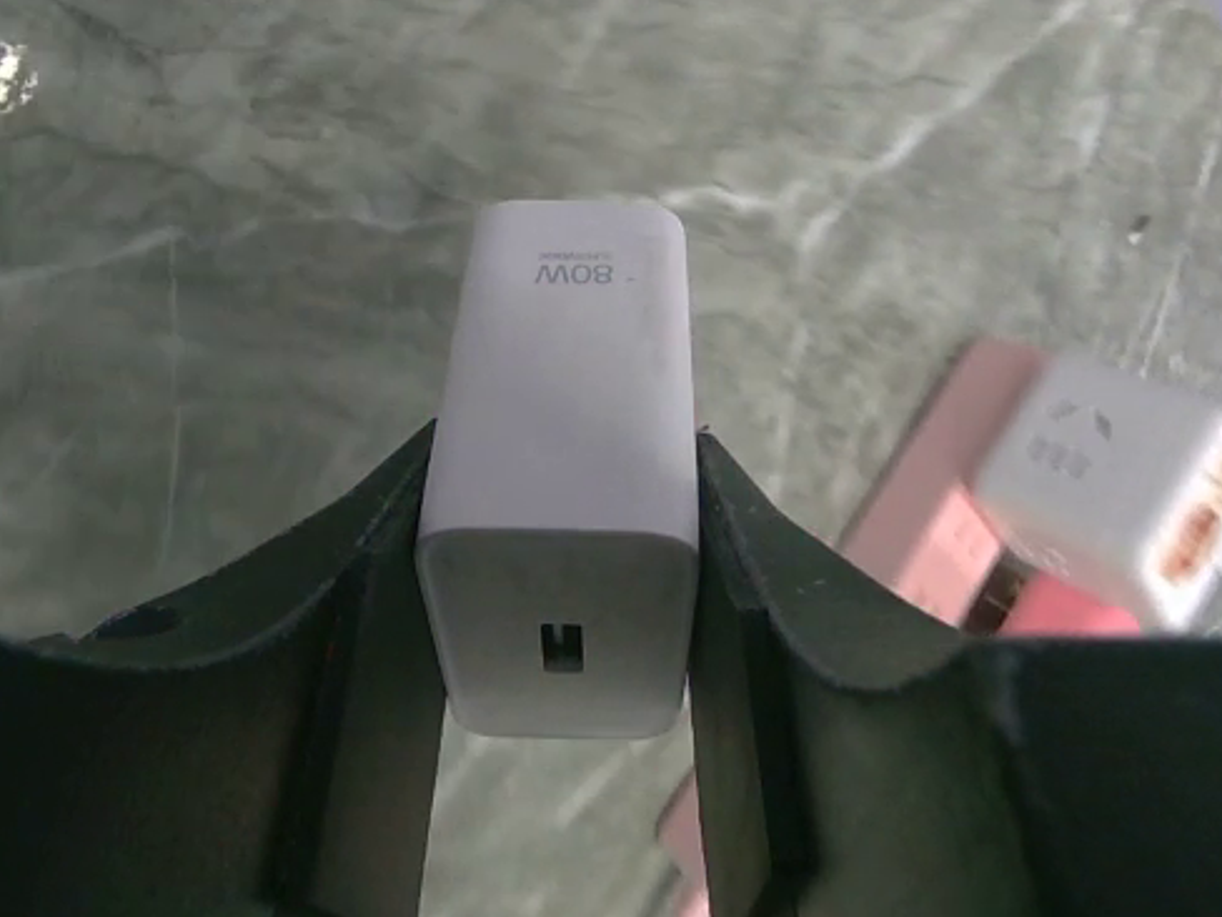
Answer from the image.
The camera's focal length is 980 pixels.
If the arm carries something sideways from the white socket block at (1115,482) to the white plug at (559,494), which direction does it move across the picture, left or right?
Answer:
left
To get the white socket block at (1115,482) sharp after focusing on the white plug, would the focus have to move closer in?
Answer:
no
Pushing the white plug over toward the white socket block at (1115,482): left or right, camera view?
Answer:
right
